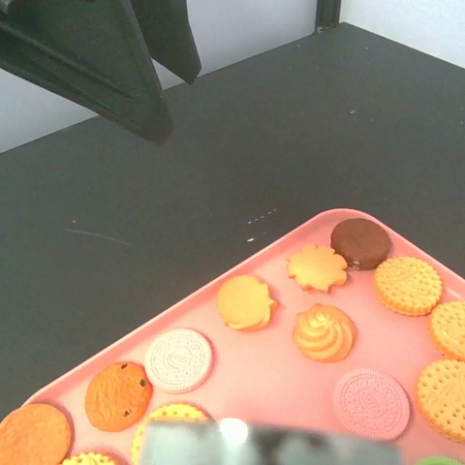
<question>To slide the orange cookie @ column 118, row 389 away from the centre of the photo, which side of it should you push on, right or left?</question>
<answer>right</answer>
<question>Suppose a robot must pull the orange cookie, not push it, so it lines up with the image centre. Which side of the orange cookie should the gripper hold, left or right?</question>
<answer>right</answer>
